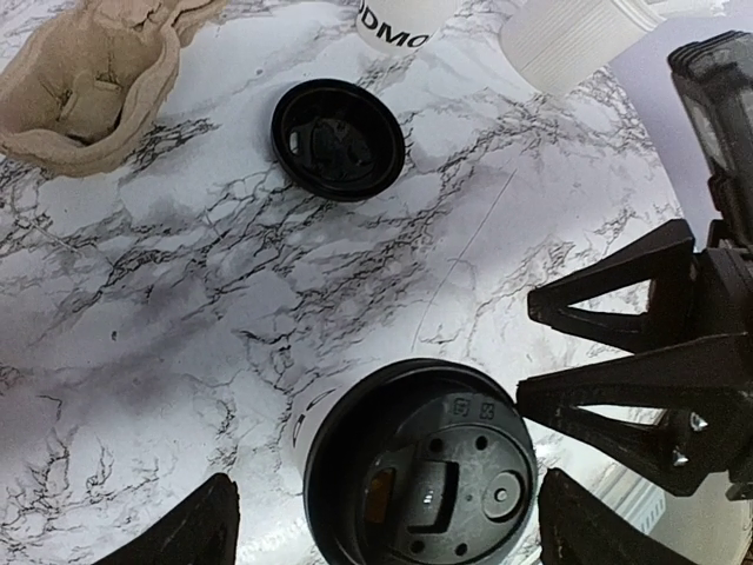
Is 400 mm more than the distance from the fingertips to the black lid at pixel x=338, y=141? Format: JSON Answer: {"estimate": true}
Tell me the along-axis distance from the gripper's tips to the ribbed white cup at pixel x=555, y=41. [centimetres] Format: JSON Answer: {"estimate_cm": 31.6}
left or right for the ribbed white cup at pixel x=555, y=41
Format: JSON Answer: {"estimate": "right"}
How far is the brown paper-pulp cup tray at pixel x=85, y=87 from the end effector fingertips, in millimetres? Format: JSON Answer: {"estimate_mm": 277}
